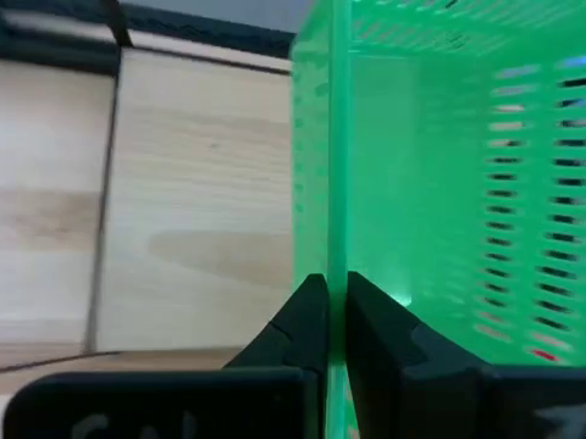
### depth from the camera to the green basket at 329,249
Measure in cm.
9.0 cm

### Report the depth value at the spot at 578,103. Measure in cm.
14.0 cm

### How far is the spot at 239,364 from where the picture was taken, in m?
0.061 m

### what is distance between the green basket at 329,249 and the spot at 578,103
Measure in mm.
117 mm

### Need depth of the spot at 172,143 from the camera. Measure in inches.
10.2 in

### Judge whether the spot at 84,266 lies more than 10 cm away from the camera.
yes

